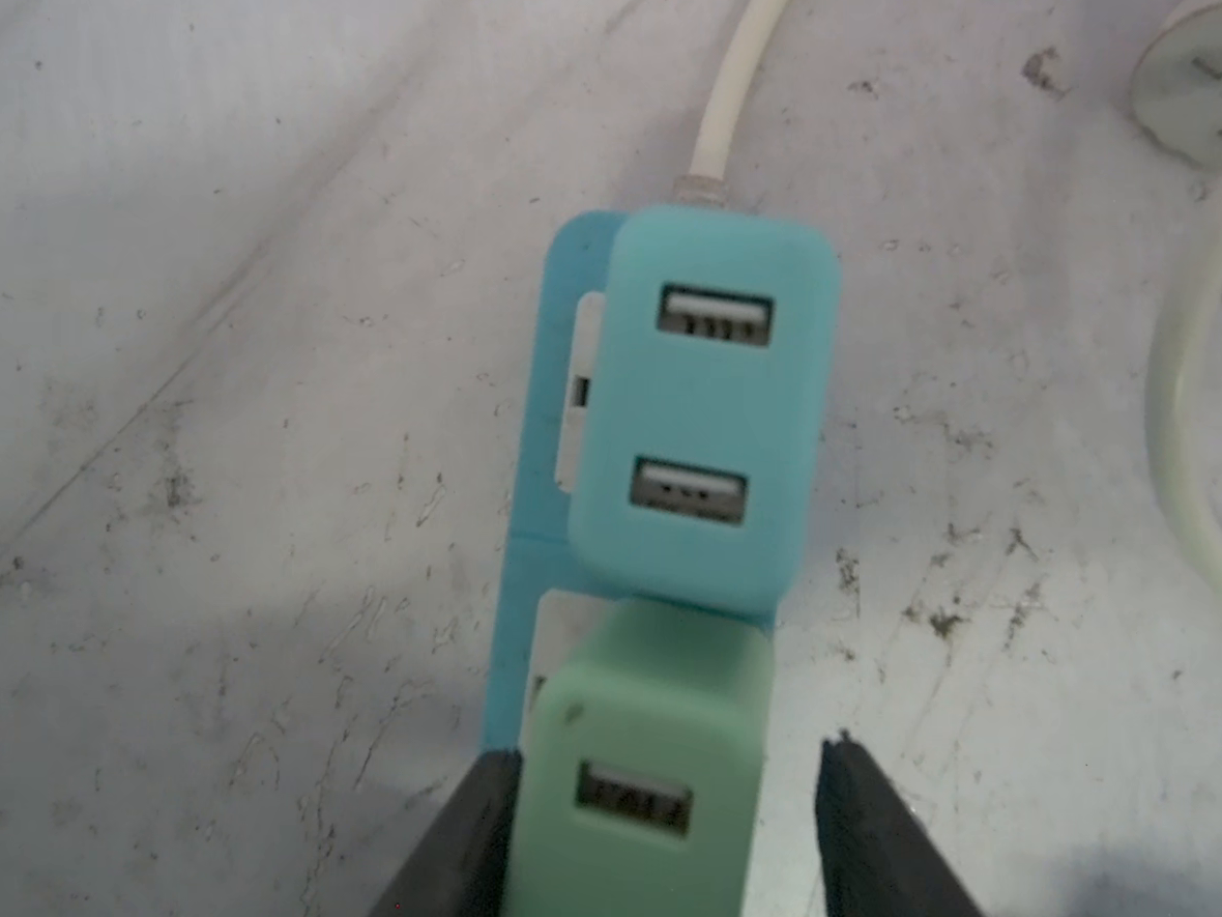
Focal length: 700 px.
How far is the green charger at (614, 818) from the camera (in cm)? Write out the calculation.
Actual size ~ 2.5 cm
Endpoints: (517, 804), (750, 838)
Size in the image = sqrt((750 - 517)**2 + (838 - 804)**2) = 235 px
Depth = focal length * actual size / size in the image = 700 * 2.5 / 235 = 7.4 cm
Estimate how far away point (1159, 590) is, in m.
0.140
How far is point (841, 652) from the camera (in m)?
0.146
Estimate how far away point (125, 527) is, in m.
0.166
